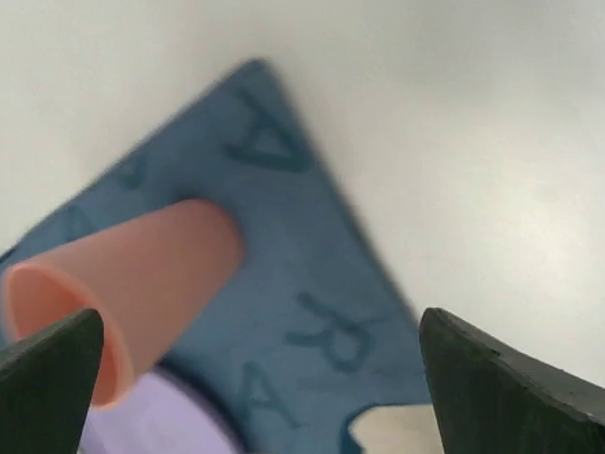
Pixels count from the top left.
**Question:** The lilac plate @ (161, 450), relative to the gripper: left side or right side?
**Answer:** The answer is left.

**Question:** Depth reading at the lilac plate?
**Answer:** I'd say 49.5 centimetres.

